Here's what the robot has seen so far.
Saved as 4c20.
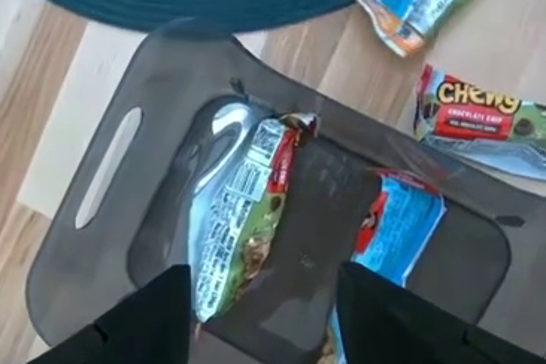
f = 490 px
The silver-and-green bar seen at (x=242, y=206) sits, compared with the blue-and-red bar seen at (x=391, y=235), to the left in the photo.
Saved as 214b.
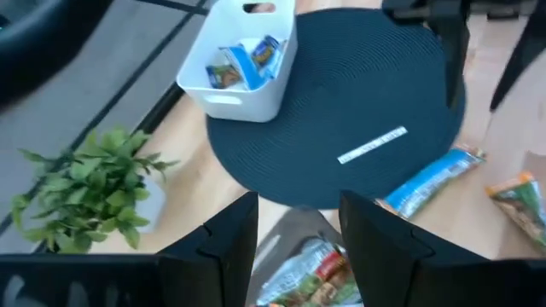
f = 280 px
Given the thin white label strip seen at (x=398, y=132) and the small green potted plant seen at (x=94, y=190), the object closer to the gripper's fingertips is the small green potted plant.
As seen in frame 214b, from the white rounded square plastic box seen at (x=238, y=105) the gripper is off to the right.
